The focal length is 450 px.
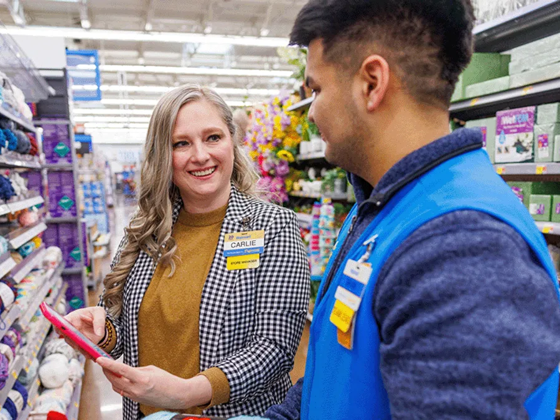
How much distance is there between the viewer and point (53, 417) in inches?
41.4

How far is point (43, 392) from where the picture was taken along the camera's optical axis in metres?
3.18

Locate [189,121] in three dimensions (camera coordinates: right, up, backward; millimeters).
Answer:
(-307, 302, -1508)

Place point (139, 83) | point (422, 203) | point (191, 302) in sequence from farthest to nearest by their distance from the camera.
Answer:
1. point (139, 83)
2. point (191, 302)
3. point (422, 203)

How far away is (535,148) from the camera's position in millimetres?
2687

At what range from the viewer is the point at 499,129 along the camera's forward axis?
9.47 ft

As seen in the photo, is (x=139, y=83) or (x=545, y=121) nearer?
(x=545, y=121)

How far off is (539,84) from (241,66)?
12770 millimetres

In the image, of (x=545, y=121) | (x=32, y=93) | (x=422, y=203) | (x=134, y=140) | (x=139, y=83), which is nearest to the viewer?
(x=422, y=203)

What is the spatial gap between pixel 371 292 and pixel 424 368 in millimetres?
132

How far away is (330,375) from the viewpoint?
0.72m

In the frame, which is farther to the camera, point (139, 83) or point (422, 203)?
point (139, 83)

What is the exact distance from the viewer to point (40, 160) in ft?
13.0

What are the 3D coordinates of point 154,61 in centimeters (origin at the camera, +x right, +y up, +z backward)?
(-402, 475, -1423)

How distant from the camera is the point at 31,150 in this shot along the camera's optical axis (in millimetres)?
3627

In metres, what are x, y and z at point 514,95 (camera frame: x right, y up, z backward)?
(1.43, 0.70, -2.77)

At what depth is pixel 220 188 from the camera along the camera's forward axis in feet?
5.17

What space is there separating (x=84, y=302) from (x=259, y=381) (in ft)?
14.8

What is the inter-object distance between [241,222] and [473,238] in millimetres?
1066

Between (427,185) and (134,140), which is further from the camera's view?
(134,140)

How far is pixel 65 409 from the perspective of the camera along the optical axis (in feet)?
9.81

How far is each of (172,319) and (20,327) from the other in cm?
195

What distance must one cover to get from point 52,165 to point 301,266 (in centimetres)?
442
